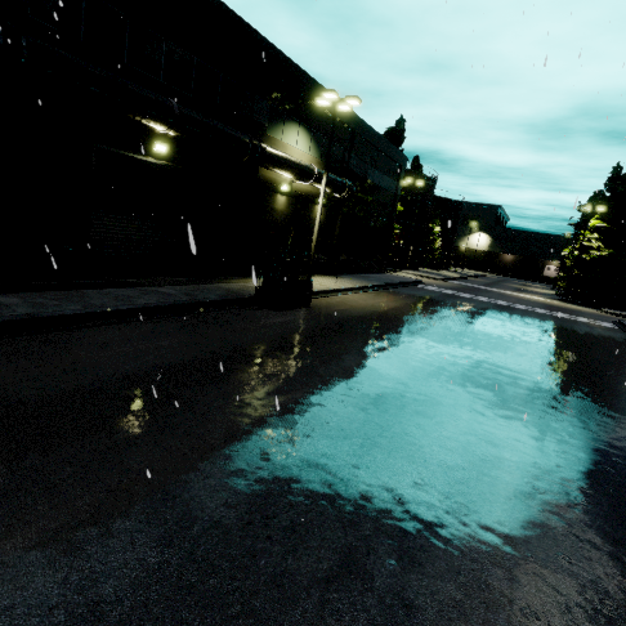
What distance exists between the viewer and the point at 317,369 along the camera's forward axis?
9.66 m

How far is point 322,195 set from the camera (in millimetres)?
22553

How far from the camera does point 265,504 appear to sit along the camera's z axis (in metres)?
4.72

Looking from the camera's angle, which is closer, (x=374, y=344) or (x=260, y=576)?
(x=260, y=576)

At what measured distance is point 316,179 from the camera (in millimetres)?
22852

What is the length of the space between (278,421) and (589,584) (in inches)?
170

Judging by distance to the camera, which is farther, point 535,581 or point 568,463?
point 568,463

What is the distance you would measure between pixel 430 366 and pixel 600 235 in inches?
1656

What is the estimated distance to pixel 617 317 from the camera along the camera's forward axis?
37503 mm

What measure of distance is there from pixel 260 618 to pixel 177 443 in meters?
2.77

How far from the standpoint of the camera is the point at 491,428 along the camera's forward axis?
796cm

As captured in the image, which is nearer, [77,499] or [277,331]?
[77,499]

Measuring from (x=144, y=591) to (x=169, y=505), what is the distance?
1063 millimetres

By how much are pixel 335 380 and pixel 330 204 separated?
68.5 ft

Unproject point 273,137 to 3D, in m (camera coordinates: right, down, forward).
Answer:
(-2.03, -9.02, 20.99)

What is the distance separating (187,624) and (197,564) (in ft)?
1.87

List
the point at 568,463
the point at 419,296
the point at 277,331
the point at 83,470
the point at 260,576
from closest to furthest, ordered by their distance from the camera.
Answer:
1. the point at 260,576
2. the point at 83,470
3. the point at 568,463
4. the point at 277,331
5. the point at 419,296

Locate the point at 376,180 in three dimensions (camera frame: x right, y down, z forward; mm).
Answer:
(5222, -10908, 33933)

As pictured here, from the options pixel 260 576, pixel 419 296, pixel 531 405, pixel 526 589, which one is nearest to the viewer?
pixel 260 576

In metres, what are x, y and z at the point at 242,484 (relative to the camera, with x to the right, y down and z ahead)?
(-0.85, 2.07, 4.99)

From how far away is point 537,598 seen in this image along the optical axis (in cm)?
406

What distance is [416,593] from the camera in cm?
387

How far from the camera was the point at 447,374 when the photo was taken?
11.0 m
